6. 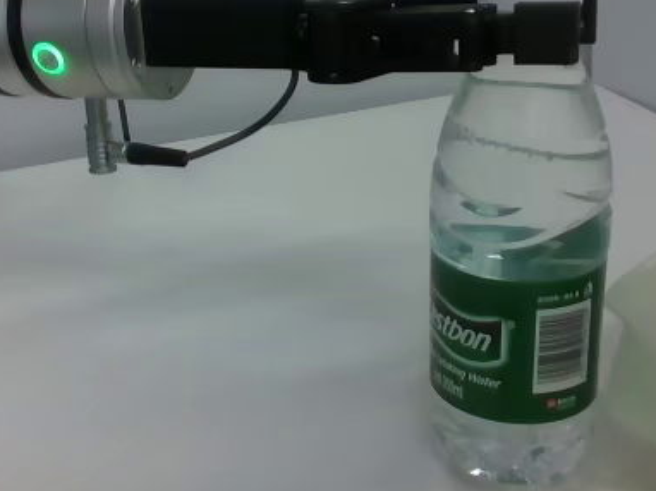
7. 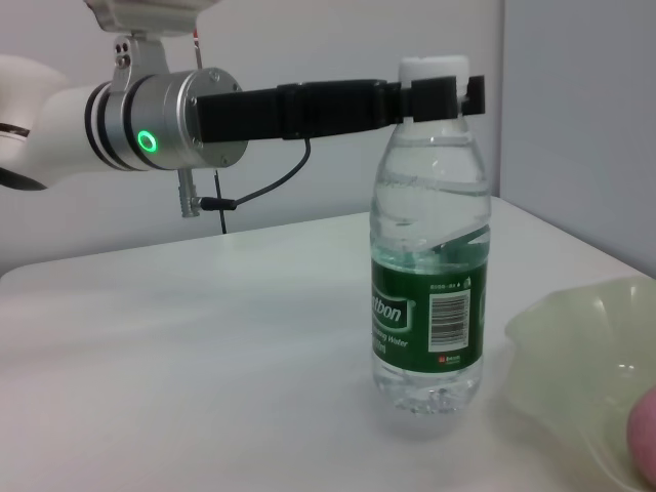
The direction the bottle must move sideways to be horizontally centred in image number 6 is left.
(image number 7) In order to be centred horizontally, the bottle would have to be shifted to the left.
